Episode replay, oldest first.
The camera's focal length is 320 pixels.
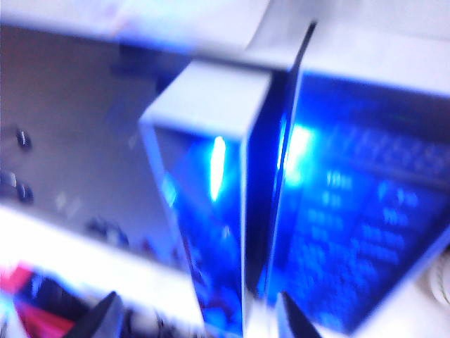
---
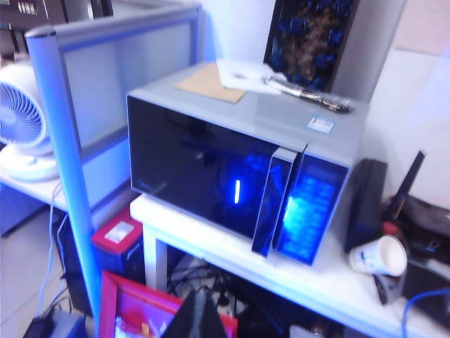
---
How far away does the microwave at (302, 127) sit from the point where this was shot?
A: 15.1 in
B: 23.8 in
B
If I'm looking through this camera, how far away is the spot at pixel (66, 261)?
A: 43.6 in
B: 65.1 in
A
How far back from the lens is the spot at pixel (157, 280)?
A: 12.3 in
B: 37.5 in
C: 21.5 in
B
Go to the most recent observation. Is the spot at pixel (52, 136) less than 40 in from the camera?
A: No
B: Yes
B
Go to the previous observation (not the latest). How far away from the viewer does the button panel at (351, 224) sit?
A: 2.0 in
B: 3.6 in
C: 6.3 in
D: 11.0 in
C
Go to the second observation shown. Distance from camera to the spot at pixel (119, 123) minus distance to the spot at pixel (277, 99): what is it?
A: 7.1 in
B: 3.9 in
A
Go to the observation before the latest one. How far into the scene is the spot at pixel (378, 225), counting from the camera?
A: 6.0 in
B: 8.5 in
A
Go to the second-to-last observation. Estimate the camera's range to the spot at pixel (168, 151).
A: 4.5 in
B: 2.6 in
A
